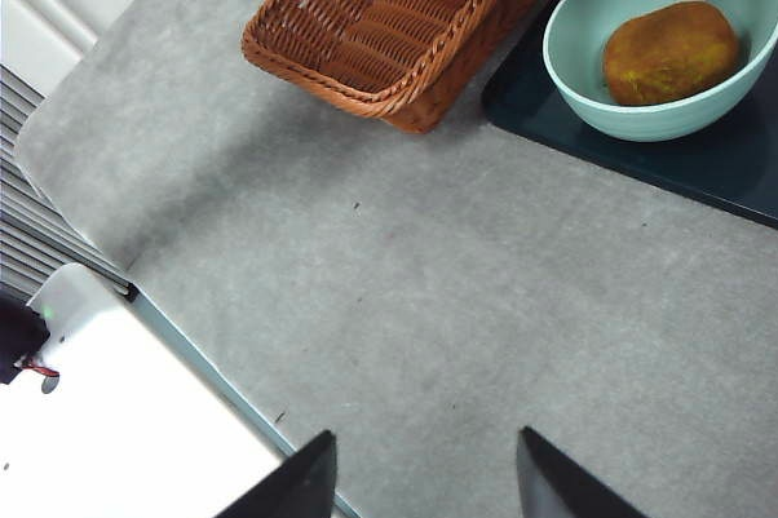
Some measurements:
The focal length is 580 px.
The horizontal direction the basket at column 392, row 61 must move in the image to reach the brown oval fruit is right.
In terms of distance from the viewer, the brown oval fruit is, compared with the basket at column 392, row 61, closer.
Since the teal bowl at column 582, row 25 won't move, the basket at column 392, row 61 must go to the right in the image to meet it.
